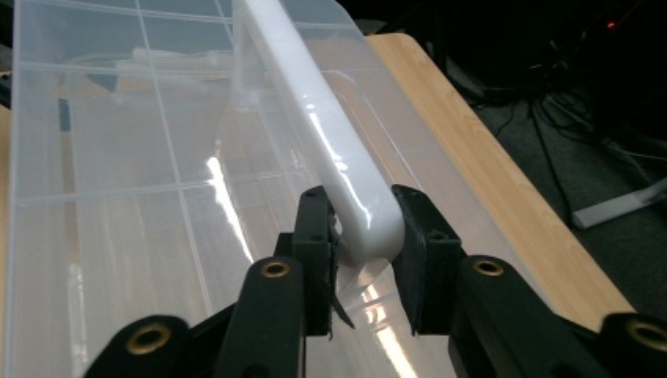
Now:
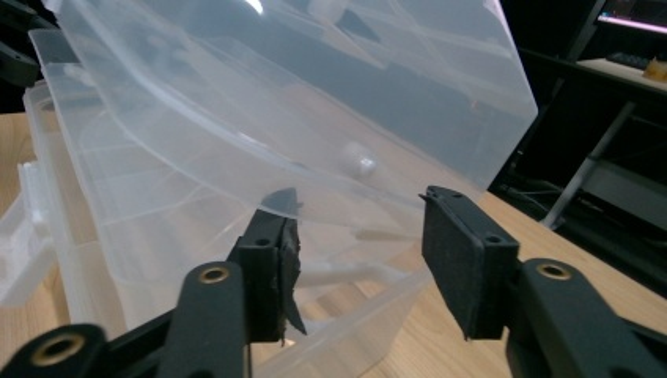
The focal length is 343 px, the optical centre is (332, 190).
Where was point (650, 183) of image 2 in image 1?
out of view
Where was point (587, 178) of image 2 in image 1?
out of view
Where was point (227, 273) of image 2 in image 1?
on the gripper
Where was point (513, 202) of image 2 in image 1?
[609, 161]
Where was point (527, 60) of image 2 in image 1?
out of view
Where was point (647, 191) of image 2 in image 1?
out of view
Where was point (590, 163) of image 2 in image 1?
out of view
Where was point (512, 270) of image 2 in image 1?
on the gripper
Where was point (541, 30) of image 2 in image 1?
out of view
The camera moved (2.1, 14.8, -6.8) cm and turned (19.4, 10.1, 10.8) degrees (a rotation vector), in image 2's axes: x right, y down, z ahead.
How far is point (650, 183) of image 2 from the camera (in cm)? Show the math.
Match in image 1: out of view, so can't triangulate
Depth by eye: about 125.0 cm
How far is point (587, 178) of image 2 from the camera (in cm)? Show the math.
Match in image 1: out of view, so can't triangulate
Depth by eye: about 138.8 cm
